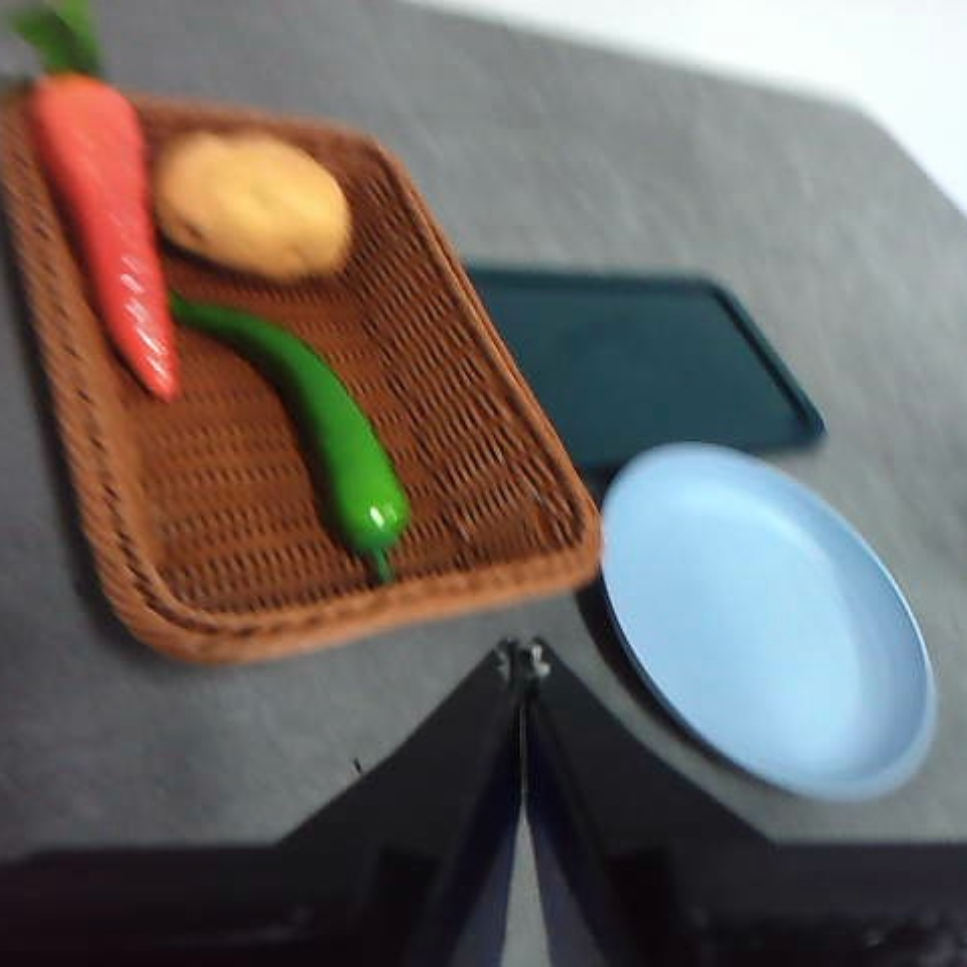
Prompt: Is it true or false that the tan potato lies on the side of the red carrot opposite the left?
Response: true

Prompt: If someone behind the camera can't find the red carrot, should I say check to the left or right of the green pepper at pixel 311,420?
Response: left

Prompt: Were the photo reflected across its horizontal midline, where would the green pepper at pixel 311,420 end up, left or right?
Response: left

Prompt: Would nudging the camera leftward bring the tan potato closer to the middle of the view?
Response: yes

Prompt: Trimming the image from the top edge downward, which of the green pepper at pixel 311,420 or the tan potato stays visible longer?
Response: the green pepper

